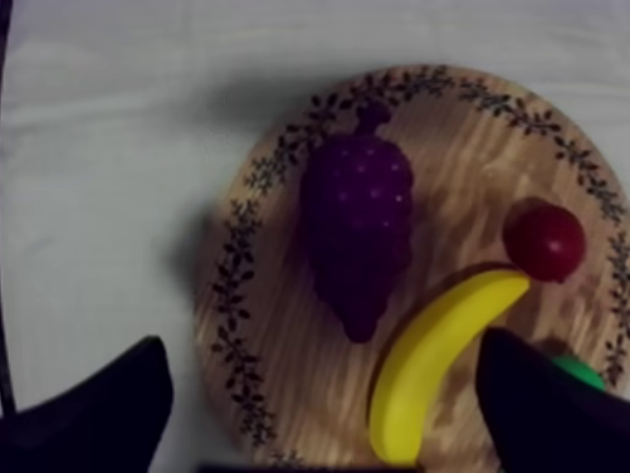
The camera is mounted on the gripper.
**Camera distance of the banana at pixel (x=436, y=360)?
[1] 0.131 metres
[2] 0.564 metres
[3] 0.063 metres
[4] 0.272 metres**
4

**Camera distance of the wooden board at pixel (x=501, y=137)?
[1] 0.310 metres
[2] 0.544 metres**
1

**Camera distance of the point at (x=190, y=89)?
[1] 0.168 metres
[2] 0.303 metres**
2

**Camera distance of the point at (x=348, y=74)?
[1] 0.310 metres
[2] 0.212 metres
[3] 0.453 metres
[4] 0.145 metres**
1

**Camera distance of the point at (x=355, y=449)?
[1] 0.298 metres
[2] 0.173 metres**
1

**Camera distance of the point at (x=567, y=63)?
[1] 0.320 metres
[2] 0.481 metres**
1

